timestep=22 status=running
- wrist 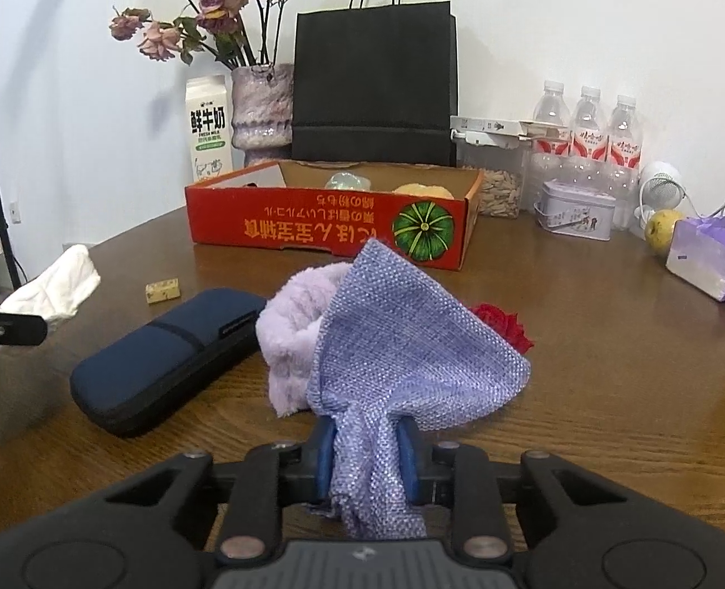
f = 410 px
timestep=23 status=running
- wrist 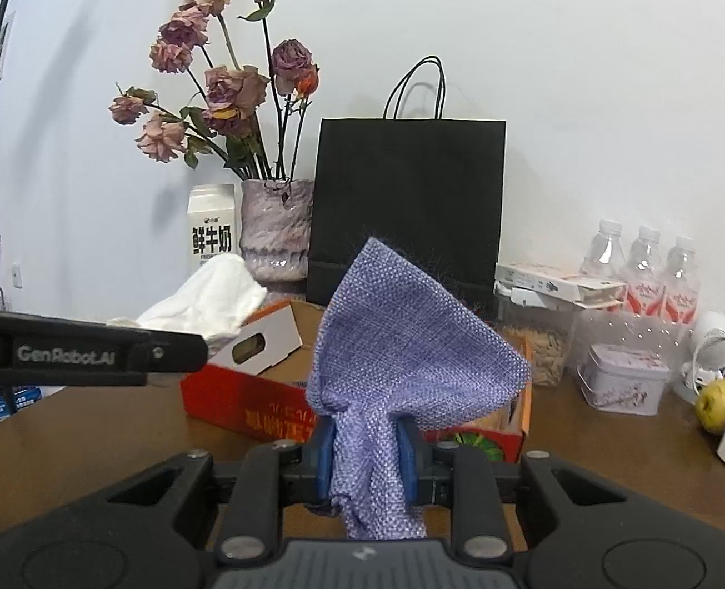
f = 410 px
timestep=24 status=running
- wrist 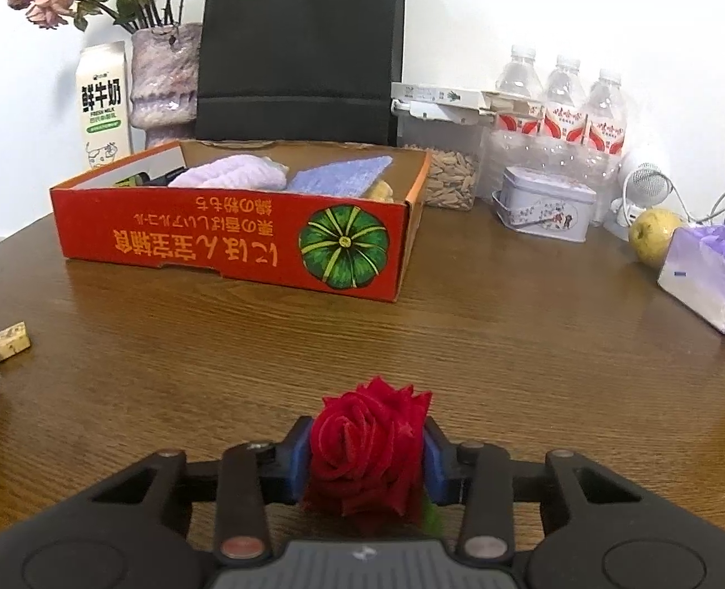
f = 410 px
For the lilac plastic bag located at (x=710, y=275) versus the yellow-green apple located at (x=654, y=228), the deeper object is the yellow-green apple.
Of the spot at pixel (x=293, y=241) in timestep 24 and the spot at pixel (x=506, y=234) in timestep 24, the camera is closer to the spot at pixel (x=293, y=241) in timestep 24.
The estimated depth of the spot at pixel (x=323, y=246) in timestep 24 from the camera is 26.7 centimeters.
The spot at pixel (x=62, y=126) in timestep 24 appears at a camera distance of 63.7 centimeters.
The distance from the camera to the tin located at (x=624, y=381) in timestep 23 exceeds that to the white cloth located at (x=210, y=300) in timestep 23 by 20.4 centimeters.
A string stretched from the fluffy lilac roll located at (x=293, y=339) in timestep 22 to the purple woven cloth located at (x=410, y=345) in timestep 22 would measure 5.7 centimeters.
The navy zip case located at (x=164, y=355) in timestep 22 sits 21.0 centimeters from the camera.
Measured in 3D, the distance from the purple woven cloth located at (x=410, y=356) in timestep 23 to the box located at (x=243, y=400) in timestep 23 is 23.8 centimeters.
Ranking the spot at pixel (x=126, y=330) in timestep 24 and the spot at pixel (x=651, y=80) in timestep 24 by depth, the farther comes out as the spot at pixel (x=651, y=80) in timestep 24.
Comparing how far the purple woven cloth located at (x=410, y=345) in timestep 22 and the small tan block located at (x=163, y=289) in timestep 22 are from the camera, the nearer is the purple woven cloth.
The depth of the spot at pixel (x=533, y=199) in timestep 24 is 42.1 centimeters.
